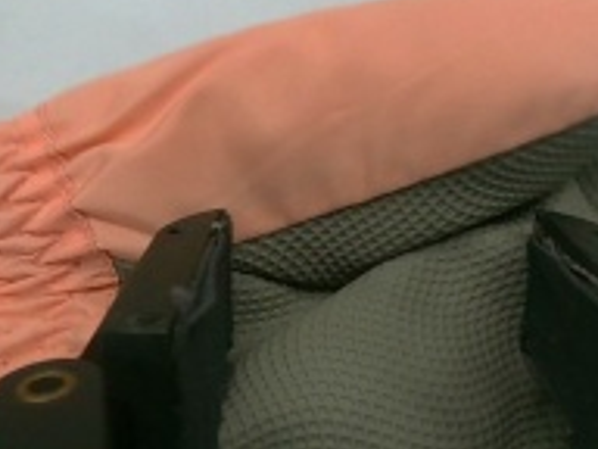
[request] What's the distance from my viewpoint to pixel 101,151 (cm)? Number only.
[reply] 13.1
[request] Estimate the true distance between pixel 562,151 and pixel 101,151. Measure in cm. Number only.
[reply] 8.5
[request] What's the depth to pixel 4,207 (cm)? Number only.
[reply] 13.2
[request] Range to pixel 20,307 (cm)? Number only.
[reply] 12.8
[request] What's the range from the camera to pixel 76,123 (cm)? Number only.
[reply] 13.5
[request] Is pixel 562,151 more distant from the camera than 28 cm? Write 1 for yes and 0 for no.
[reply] 0
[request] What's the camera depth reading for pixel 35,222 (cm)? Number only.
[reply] 13.0
